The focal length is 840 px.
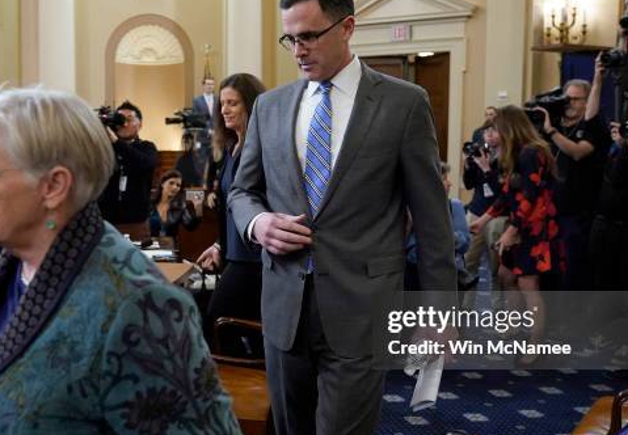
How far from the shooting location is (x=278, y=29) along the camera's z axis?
1136cm

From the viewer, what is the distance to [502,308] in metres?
5.33

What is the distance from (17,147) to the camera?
3.69ft

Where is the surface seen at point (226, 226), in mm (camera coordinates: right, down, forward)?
(-349, 34, 3356)

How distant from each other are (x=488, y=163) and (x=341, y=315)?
4.08 meters

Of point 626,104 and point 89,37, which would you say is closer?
point 626,104

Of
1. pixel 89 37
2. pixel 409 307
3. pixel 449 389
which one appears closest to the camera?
pixel 409 307

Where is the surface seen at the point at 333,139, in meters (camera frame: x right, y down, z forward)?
(0.05, -0.20, 2.19)

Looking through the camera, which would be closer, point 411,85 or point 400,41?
point 411,85

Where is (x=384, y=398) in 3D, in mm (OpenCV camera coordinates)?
(355, 910, 4221)

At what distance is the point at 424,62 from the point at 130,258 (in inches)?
395

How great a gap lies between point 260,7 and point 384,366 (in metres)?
9.50

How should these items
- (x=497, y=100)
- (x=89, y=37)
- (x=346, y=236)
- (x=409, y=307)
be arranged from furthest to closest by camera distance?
1. (x=89, y=37)
2. (x=497, y=100)
3. (x=409, y=307)
4. (x=346, y=236)

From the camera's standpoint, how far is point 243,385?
289cm

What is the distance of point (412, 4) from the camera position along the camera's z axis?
10728mm

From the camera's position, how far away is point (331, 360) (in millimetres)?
2161

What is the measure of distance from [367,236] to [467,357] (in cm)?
320

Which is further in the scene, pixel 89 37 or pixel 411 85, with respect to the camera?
pixel 89 37

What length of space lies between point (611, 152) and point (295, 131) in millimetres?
3238

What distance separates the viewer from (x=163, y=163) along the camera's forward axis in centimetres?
1327

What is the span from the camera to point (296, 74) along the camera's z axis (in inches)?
442

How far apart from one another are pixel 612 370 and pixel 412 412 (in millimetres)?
1418

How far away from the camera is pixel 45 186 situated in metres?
1.14
